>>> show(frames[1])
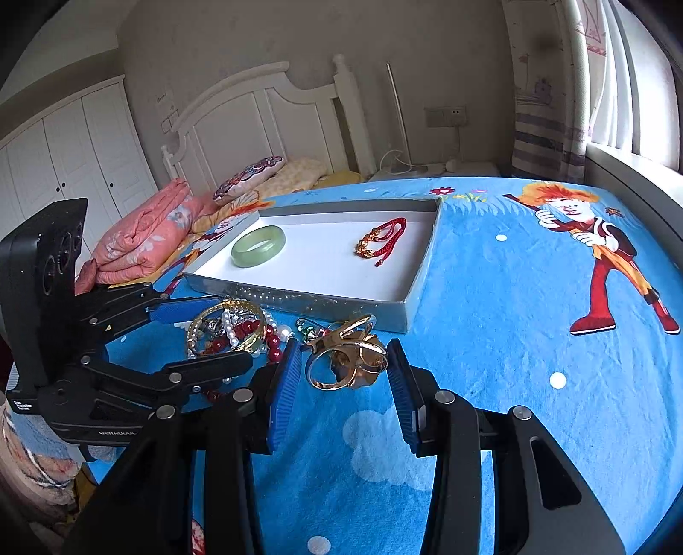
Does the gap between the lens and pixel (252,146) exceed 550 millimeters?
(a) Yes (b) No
a

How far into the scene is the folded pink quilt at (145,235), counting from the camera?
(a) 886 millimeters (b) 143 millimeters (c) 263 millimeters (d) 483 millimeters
a

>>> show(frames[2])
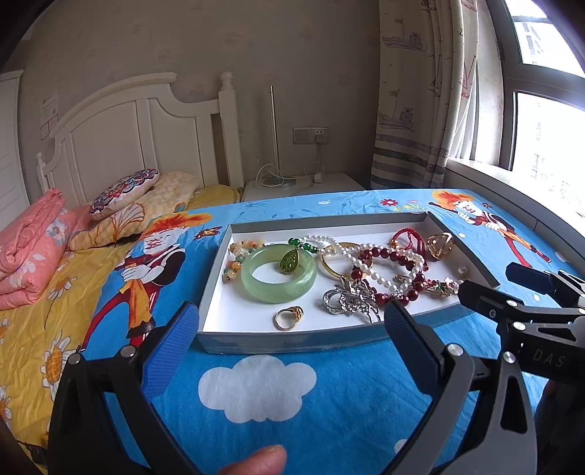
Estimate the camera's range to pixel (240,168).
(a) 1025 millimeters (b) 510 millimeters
a

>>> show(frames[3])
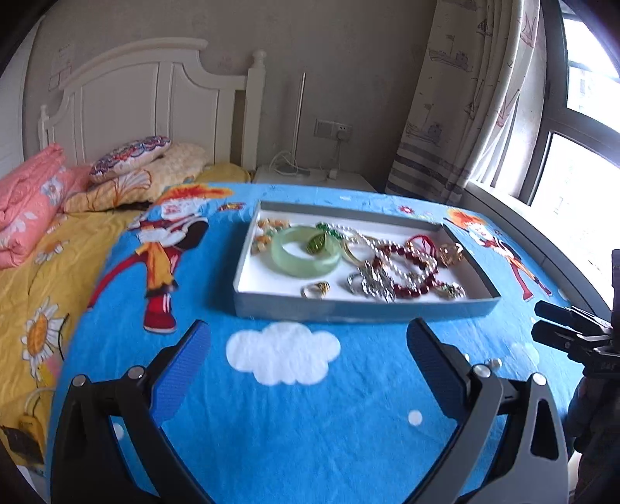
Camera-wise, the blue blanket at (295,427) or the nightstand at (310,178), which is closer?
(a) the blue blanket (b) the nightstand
a

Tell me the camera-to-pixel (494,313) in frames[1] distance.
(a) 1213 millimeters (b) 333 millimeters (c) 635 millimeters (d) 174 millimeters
d

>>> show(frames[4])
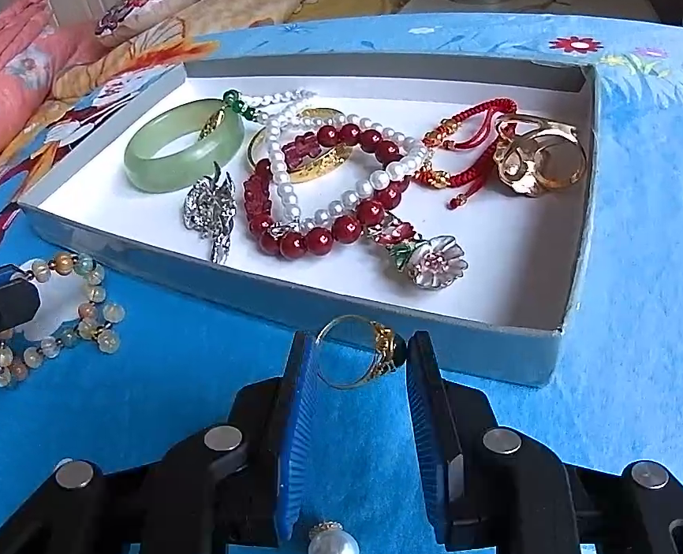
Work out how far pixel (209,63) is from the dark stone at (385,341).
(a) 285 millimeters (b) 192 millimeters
a

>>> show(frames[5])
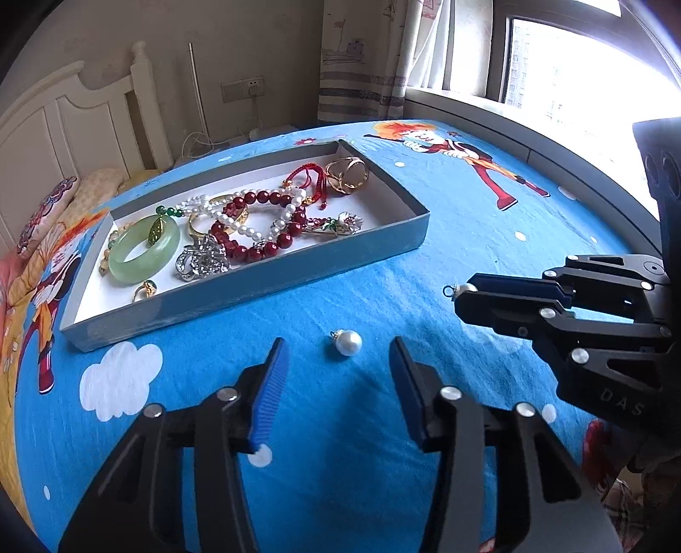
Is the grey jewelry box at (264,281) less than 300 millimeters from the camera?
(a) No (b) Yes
b

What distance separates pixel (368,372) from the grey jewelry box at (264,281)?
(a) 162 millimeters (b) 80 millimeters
b

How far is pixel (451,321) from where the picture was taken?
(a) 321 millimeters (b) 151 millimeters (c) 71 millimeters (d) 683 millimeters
b

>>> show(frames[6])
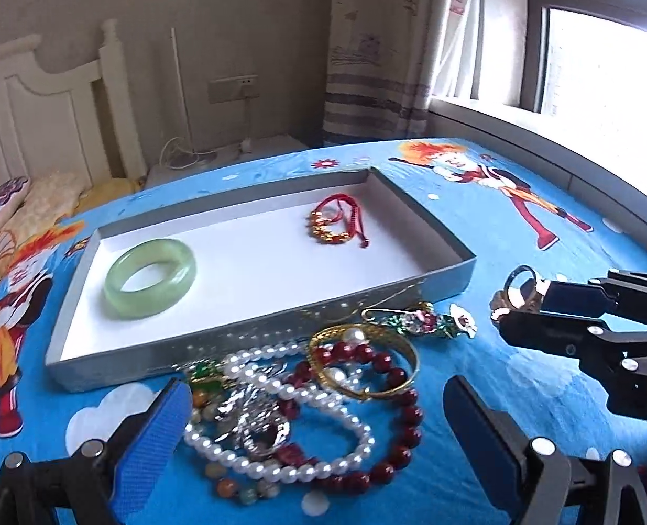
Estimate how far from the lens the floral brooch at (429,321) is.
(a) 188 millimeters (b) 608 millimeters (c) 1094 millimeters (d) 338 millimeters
a

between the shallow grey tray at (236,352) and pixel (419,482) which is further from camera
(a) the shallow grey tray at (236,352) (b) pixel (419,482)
a

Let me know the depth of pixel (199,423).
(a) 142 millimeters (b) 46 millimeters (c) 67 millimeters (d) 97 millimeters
a

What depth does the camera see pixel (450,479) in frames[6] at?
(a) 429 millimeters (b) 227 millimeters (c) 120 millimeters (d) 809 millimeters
c

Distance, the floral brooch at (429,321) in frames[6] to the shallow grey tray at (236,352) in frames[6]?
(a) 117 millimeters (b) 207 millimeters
a

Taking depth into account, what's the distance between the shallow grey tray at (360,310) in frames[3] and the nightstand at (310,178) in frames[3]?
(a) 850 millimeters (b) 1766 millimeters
a

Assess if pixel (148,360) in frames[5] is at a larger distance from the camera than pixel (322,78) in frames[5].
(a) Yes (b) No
b

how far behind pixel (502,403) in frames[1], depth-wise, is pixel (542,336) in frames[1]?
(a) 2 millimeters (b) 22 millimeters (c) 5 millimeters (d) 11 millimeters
b

